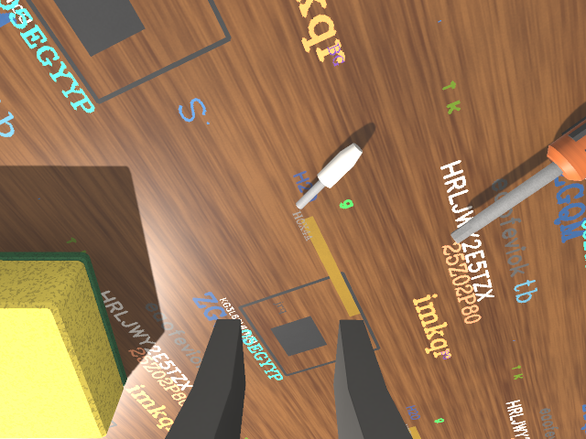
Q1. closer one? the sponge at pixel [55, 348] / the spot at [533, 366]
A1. the sponge at pixel [55, 348]

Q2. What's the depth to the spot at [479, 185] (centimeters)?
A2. 20.3cm

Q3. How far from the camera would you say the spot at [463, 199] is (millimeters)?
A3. 208mm

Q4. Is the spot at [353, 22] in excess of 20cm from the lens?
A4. no

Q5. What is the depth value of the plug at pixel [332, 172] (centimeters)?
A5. 19.0cm

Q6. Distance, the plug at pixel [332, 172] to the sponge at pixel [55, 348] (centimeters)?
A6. 15.4cm

